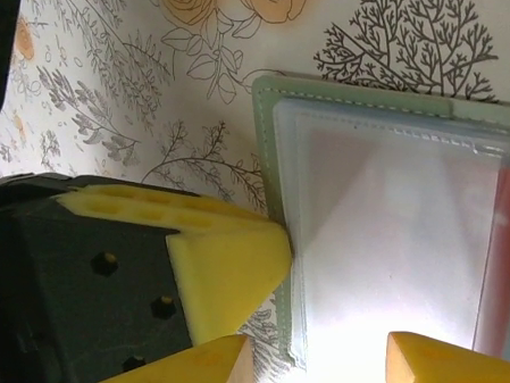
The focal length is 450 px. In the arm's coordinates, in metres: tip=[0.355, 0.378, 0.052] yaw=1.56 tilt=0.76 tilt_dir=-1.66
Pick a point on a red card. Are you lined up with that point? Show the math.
Red card: at (504, 255)
Spot straight below the gripper: (394, 294)
Offset right in the picture: about 0.025 m
Offset up in the picture: about 0.021 m
Picture right, in the arm's axes = (cos(yaw), sin(yaw)) = (cos(1.56), sin(1.56)) = (0.011, 1.000)
Picture up, in the arm's axes = (-sin(yaw), cos(yaw)) = (-1.000, 0.011)
Move = offset right * picture right + offset up * picture up = 0.025 * (0.011, 1.000) + 0.021 * (-1.000, 0.011) = (-0.021, 0.025) m
Target = tip + move = (0.355, 0.378) + (-0.021, 0.025) = (0.334, 0.403) m
Length of the move = sqrt((-0.021)^2 + 0.025^2) = 0.033 m
Lined up (within 0.02 m)? 0.033 >= 0.02, so no
